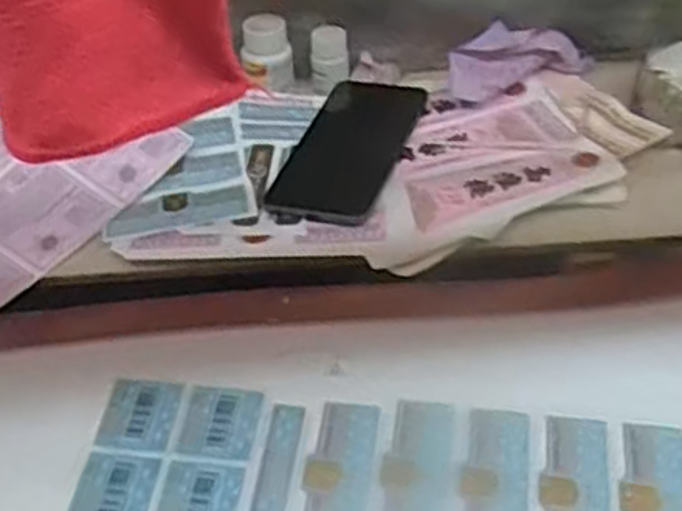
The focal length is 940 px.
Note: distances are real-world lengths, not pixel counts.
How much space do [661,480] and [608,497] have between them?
0.031 m

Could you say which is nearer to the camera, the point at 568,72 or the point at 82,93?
the point at 82,93

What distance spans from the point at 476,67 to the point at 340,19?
0.380ft

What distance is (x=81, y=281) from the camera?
610 millimetres

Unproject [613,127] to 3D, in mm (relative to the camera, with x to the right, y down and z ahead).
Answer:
(196, -92, 675)

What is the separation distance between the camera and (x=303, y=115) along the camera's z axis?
2.345 ft

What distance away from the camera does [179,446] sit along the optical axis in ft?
1.764

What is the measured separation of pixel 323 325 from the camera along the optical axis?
0.582m

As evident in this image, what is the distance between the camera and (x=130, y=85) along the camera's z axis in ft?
1.066

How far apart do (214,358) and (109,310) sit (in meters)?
0.082

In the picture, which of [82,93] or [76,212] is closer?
[82,93]

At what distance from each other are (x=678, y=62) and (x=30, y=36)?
1.715 ft

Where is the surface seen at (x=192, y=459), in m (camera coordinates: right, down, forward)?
(-0.084, 0.116, 0.532)

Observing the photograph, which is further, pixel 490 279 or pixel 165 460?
pixel 490 279

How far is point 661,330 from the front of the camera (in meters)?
0.573

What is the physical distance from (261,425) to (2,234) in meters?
0.230

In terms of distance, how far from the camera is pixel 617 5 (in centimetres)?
75.2

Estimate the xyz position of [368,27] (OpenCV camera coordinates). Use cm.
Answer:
(2.2, -18.2, 74.3)

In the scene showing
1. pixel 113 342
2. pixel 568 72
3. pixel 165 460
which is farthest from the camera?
pixel 568 72

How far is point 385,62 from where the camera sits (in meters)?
0.760

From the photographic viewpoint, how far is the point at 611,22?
761 mm

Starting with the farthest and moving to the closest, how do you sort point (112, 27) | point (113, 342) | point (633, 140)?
point (633, 140) → point (113, 342) → point (112, 27)

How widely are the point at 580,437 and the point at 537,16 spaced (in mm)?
373
